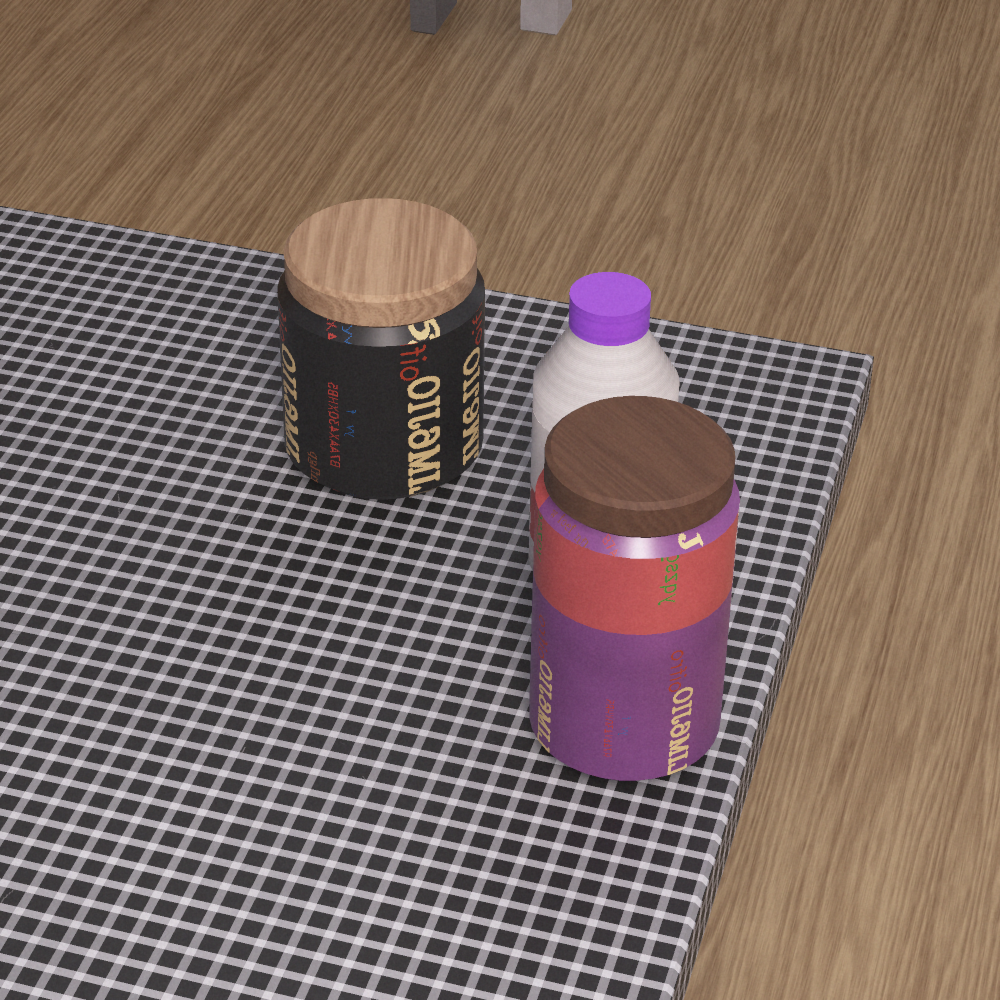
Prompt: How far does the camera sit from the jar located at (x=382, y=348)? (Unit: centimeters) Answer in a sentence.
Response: It's about 99 centimeters away.

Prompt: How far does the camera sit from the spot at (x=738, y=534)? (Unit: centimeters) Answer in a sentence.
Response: It's about 103 centimeters away.

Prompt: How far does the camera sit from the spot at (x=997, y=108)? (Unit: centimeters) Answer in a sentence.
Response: It's about 298 centimeters away.

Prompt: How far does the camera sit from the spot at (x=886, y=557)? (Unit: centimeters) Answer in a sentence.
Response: It's about 232 centimeters away.

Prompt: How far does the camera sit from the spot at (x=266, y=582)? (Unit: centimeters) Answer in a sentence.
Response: It's about 100 centimeters away.

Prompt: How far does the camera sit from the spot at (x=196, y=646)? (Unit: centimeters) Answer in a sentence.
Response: It's about 97 centimeters away.

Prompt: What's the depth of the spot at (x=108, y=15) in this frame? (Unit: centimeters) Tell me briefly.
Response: Looks like 314 centimeters.

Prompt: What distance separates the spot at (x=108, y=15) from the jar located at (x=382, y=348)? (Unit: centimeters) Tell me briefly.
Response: approx 225 centimeters

